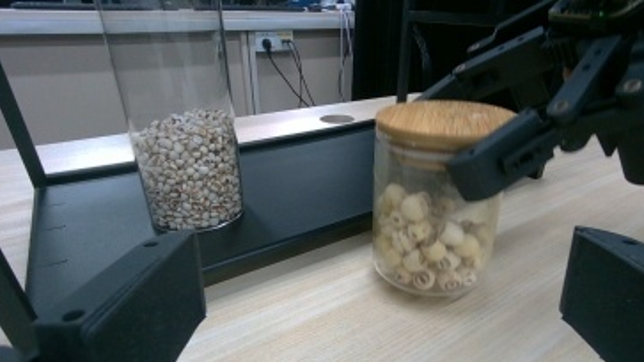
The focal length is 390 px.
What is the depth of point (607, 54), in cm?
18.4
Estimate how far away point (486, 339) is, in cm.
19.8
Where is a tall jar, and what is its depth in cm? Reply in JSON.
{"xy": [433, 229], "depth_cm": 19.5}
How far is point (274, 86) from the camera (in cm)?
182.4
